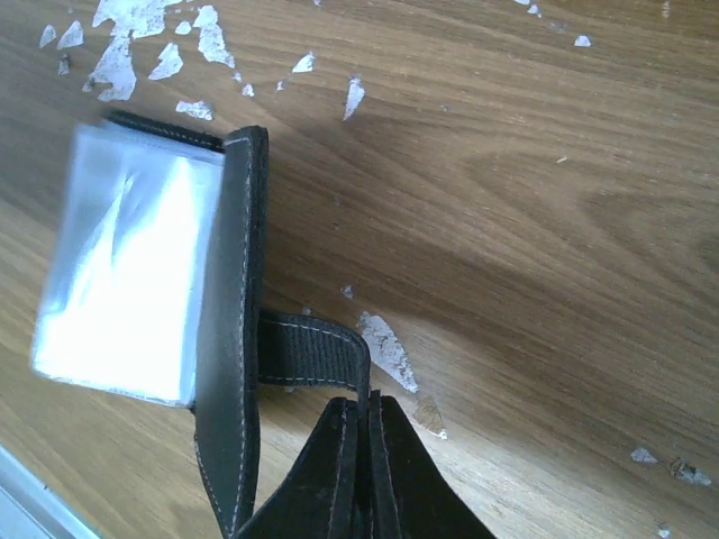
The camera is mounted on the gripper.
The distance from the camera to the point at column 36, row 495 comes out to 8.2 inches.
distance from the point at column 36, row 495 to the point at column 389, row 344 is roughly 7.7 inches
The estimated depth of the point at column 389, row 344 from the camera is 5.7 inches.
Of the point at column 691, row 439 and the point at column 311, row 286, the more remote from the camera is the point at column 311, row 286.
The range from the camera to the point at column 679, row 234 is 4.6 inches.
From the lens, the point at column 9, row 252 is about 8.6 inches away.
